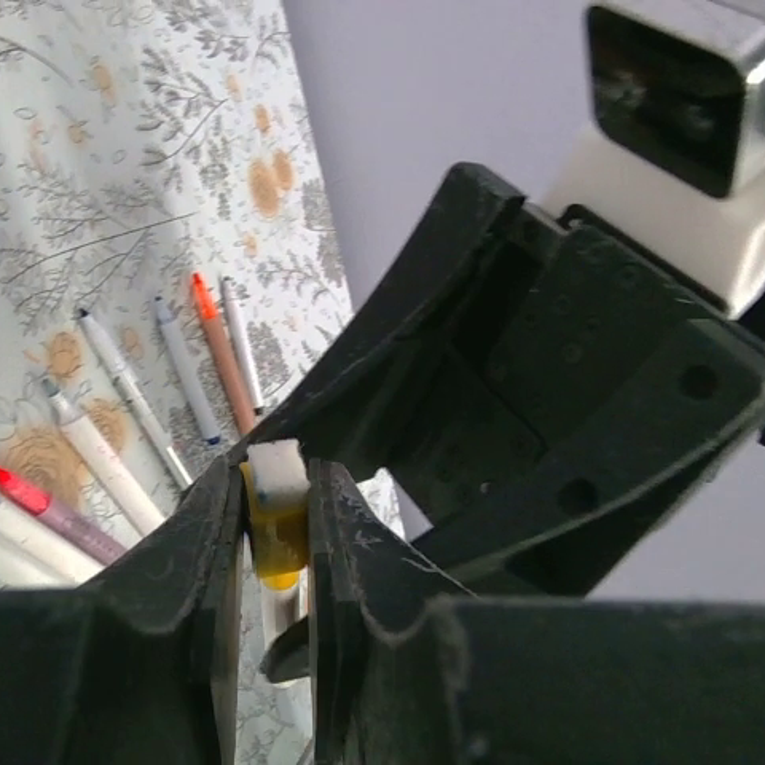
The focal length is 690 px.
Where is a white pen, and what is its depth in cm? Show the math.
Location: (171, 333)
Edges: (158, 296), (215, 443)
Size in pixels = sqrt((215 - 158)^2 + (443 - 296)^2) = 158 px
True size ≈ 8.4 cm
Distance from the camera = focal length * true size / size in pixels = 690 * 8.4 / 158 = 36.7 cm
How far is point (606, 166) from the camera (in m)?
0.17
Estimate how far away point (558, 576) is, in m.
0.17
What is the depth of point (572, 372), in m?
0.17
